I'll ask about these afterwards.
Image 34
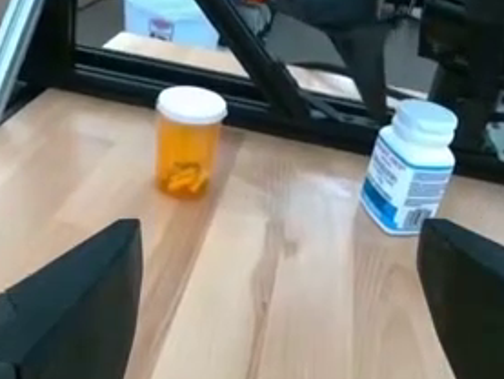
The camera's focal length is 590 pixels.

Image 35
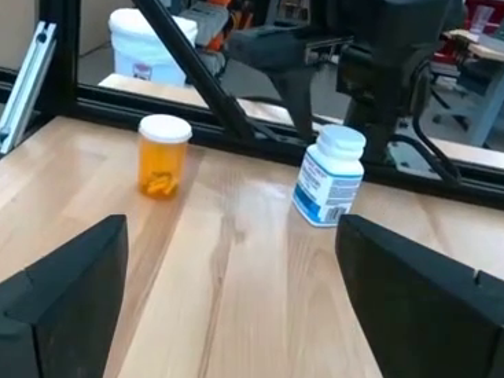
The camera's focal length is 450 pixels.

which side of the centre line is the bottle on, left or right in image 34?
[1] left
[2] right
2
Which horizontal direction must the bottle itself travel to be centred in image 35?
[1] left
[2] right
1
